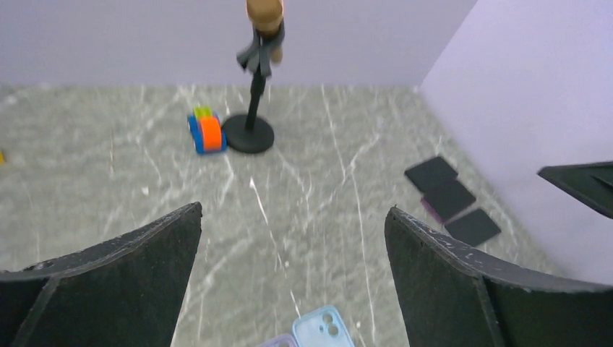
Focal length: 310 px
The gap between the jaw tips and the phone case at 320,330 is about 14 in.
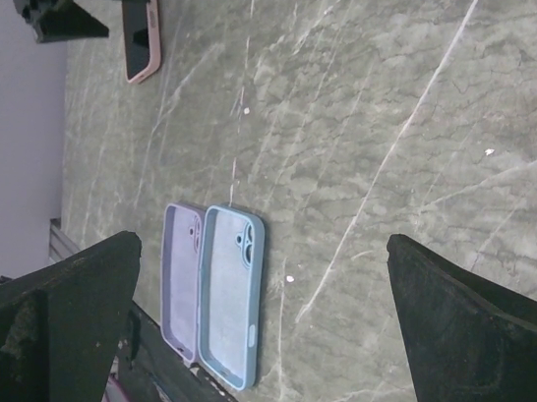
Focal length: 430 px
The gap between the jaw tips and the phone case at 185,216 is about 12 in.
